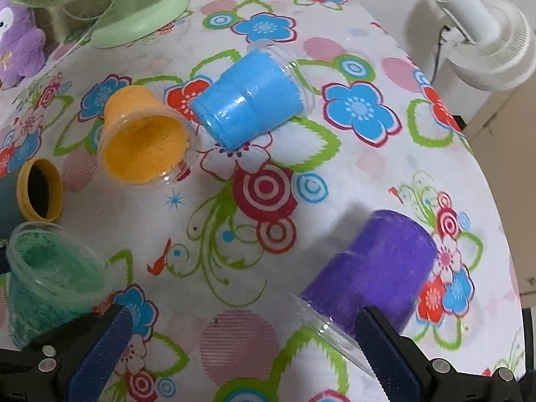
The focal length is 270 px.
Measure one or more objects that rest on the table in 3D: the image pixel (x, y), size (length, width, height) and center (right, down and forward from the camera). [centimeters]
blue cup: [263, 90], [8.2, 5.5, 6.9], [-1.3, -7.4, 20.6] cm
orange cup: [143, 141], [7.3, 6.6, 7.2], [-9.3, -6.0, 19.9] cm

